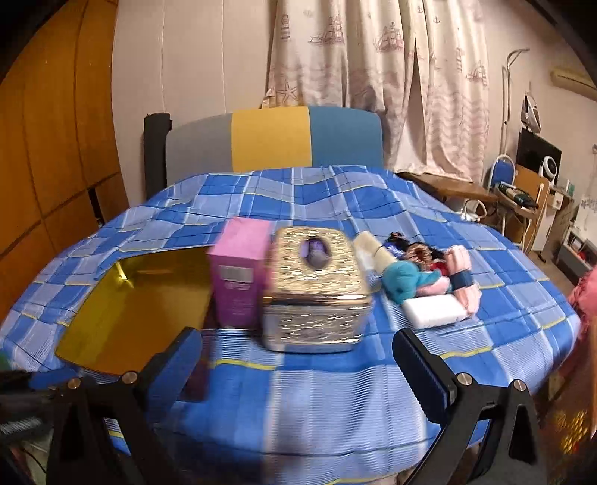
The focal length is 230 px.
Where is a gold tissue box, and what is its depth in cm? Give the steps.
Location: (317, 295)
Edge pixels: (264, 288), (371, 293)
Span in the image = sqrt((371 - 264)**2 + (293 - 288)**2) = 107 px
Actual span ~ 11.6 cm
Distance from the camera = focal length * actual span / span in the image = 230 * 11.6 / 107 = 24.9 cm
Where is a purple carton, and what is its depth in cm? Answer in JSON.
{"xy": [239, 276], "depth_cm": 25.6}
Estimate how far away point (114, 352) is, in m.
0.259
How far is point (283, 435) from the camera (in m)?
0.186
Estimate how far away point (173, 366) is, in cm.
7.5
